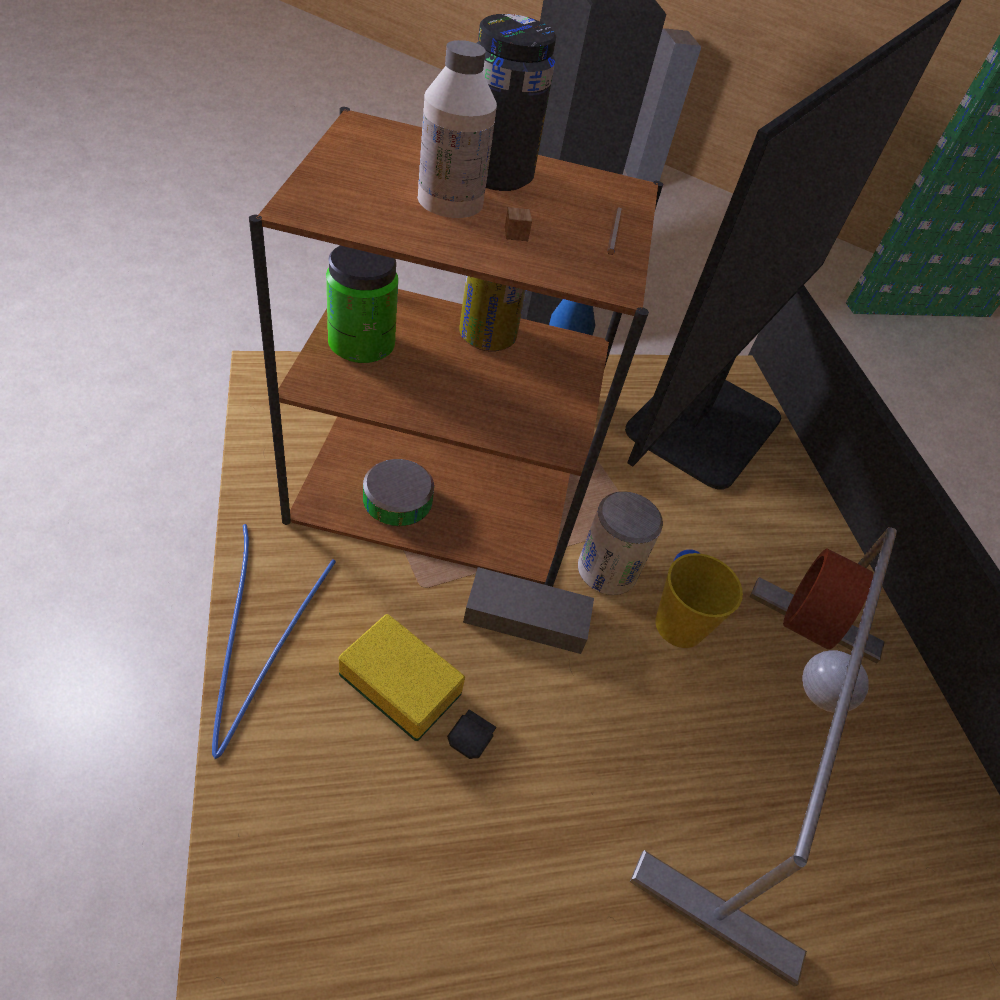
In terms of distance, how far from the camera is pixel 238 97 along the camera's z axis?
10.316ft

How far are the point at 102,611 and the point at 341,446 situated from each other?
0.906 metres

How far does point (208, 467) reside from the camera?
1879mm

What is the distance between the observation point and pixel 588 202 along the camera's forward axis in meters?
0.718

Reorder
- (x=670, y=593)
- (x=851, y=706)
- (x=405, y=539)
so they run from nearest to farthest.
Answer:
(x=851, y=706)
(x=670, y=593)
(x=405, y=539)

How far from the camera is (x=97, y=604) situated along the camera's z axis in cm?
160.2

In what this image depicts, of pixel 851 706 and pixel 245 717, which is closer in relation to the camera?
pixel 851 706

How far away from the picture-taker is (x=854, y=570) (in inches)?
30.61

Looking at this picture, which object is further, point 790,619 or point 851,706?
point 790,619

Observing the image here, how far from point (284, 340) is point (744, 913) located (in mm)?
1928

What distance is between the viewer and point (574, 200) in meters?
0.717

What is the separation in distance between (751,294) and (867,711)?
0.484 m

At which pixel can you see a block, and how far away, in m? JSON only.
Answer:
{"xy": [518, 224], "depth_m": 0.646}

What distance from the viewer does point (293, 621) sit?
2.716ft

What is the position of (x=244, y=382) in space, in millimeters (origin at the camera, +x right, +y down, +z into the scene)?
(-350, -161, 1059)

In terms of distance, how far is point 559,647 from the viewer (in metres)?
0.859

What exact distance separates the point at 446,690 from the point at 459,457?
1.150ft

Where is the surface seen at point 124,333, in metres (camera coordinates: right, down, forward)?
(-1.041, -0.462, 2.143)
